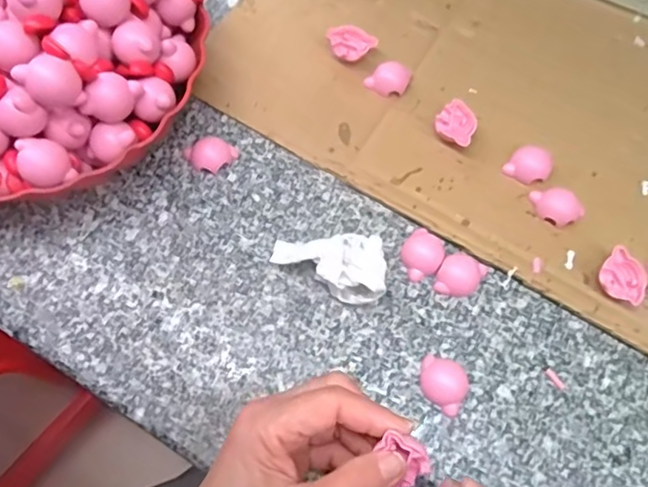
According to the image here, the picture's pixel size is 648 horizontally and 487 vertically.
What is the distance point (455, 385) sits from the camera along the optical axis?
344 mm

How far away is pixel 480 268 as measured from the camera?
37.5 centimetres

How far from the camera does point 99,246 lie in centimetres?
37.3

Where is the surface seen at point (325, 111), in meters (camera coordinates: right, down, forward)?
(0.001, -0.099, 0.414)

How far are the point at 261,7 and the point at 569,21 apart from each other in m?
0.250

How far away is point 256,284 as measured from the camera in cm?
36.9

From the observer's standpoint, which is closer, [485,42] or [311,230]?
[311,230]

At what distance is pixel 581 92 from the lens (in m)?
0.429

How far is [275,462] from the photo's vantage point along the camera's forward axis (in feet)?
0.851

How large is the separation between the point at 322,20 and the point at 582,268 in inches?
10.68

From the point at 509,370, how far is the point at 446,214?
111mm

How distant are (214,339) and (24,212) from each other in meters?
0.160

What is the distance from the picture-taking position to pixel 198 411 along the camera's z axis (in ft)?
1.111

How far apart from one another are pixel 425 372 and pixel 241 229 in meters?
0.155

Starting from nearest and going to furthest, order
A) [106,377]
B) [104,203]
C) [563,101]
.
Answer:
[106,377] < [104,203] < [563,101]

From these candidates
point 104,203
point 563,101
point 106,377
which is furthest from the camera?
point 563,101

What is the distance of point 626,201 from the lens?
0.393 meters

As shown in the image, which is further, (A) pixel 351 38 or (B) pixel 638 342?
(A) pixel 351 38

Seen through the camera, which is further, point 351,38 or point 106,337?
point 351,38

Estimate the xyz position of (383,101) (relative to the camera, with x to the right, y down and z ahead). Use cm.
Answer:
(4.5, -10.8, 41.9)

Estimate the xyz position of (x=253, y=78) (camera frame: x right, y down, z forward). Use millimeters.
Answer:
(-54, -126, 422)

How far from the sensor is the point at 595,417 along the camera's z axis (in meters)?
0.349

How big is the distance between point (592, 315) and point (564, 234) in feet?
0.188
